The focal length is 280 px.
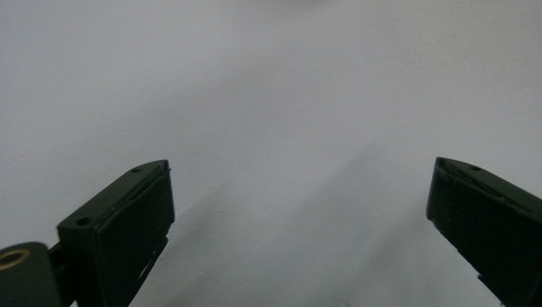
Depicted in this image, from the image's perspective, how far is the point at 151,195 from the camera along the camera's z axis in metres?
0.075

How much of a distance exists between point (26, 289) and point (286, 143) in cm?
10.3

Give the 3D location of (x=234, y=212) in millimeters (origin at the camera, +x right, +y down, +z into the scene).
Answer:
(-16, 25, 118)

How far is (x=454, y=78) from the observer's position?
0.506 feet

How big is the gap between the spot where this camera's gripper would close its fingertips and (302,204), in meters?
0.016

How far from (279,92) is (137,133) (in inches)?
2.90

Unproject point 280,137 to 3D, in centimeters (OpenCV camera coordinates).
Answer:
(0.4, -0.8, 13.5)

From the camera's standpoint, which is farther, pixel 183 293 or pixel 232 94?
pixel 232 94

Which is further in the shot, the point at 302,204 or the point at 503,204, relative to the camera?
the point at 302,204

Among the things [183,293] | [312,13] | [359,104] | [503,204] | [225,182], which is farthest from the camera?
[312,13]

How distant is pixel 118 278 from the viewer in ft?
0.204

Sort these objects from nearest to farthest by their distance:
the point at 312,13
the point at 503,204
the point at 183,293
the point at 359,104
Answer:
the point at 503,204 → the point at 183,293 → the point at 359,104 → the point at 312,13

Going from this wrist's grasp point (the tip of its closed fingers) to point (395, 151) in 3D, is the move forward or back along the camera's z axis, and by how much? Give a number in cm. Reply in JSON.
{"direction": "forward", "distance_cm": 1.9}

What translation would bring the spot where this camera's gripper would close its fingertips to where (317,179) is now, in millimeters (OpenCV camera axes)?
(11, 4, 12)

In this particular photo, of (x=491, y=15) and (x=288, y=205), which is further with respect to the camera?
(x=491, y=15)

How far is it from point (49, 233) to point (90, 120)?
5.5 centimetres

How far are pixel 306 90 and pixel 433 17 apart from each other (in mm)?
106

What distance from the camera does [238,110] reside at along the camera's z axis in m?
0.141

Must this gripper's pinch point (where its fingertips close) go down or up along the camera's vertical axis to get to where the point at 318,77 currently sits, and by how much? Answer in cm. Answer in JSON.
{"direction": "up", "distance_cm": 4.9}

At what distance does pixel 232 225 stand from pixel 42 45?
154mm

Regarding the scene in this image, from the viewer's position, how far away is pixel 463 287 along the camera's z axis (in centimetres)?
10.6

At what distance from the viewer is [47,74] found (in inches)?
5.85

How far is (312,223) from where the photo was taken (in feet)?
0.381

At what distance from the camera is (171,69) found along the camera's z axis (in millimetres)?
152

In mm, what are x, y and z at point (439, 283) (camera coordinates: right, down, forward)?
(65, 50, 107)

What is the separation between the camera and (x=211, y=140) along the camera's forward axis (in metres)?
0.133

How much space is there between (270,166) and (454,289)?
0.087 meters
